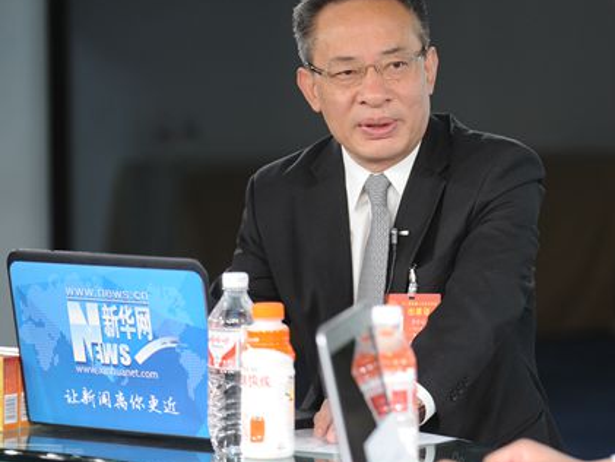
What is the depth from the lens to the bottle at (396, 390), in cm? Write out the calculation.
Opposite edges: (388, 304), (411, 456)
Physical size across the line of sight ≈ 17.7 cm
Size in pixels = √((411 - 388)² + (456 - 304)²) = 154 px
Focal length ≈ 2840 px
Depth = focal length · physical size / size in pixels = 2840 · 17.7 / 154 = 326.4 cm
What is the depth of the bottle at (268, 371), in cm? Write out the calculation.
Opposite edges: (268, 301), (267, 459)
Physical size across the line of sight ≈ 19.7 cm
Size in pixels = √((268 - 267)² + (459 - 301)²) = 158 px
Depth = focal length · physical size / size in pixels = 2840 · 19.7 / 158 = 354.1 cm
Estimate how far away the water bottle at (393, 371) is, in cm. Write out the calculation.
Opposite edges: (391, 304), (411, 456)
Physical size across the line of sight ≈ 17.7 cm
Size in pixels = √((411 - 391)² + (456 - 304)²) = 153 px
Depth = focal length · physical size / size in pixels = 2840 · 17.7 / 153 = 328.5 cm
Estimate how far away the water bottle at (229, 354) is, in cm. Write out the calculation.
Opposite edges: (230, 272), (229, 457)
Physical size across the line of sight ≈ 23.4 cm
Size in pixels = √((230 - 229)² + (457 - 272)²) = 185 px
Depth = focal length · physical size / size in pixels = 2840 · 23.4 / 185 = 359.2 cm
